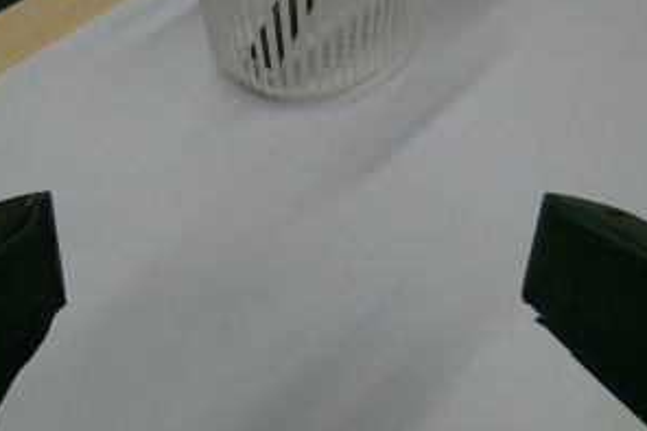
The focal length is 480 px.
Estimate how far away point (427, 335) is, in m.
0.188
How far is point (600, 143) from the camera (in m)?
0.228
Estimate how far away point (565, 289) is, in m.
0.083
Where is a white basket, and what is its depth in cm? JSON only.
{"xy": [309, 5], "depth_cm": 20.7}
